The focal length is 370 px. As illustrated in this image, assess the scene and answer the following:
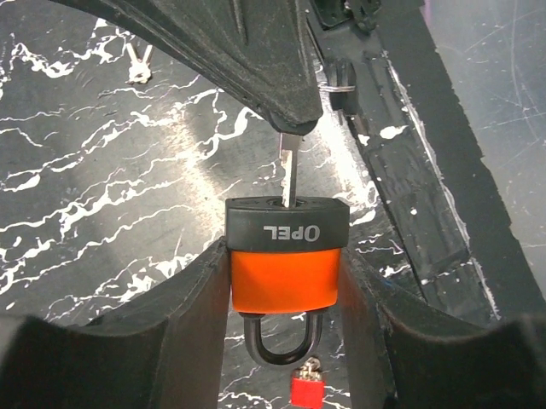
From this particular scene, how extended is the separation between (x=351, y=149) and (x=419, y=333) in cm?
35.3

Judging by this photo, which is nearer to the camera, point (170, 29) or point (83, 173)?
point (170, 29)

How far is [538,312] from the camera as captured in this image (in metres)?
0.39

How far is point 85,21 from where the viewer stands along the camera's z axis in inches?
15.96

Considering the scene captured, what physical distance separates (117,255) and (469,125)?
0.41 m

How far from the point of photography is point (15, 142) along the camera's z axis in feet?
1.33

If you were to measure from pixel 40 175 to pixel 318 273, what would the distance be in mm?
383

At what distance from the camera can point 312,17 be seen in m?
0.40

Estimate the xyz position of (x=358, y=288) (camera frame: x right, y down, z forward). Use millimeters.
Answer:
(23, 23, 99)

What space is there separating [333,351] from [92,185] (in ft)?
1.04

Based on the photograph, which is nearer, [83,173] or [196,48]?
[196,48]

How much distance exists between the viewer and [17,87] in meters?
0.41

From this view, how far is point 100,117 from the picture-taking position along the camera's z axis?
0.40 m

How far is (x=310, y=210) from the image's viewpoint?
12.8 cm

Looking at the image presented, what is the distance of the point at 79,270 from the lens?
40.3cm

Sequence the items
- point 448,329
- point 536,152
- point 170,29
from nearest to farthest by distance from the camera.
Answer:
1. point 448,329
2. point 170,29
3. point 536,152

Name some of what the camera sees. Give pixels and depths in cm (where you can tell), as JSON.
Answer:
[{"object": "padlock", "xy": [283, 276], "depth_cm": 13.3}, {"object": "key", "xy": [287, 170]}]

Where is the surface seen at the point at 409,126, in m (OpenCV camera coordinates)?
(0.149, -0.085, 0.397)
